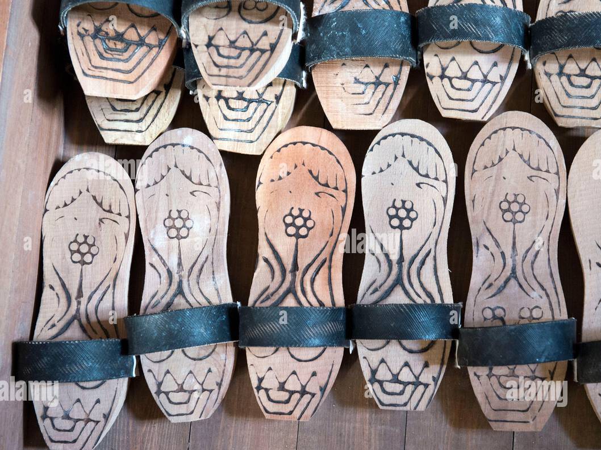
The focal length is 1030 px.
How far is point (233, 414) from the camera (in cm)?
83.3
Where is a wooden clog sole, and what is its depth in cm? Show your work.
Location: (84, 290)
Edges: (75, 449), (93, 152)
Size in pixels = √((93 - 75)² + (449 - 152)²) = 298 px
Actual size ≈ 24.1 cm
Distance from the camera = focal length · actual size / size in pixels = 1030 · 24.1 / 298 = 83.3 cm
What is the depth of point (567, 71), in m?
0.817
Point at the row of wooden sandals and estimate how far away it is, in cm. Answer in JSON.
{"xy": [391, 281], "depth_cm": 80.4}
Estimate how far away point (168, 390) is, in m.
0.811
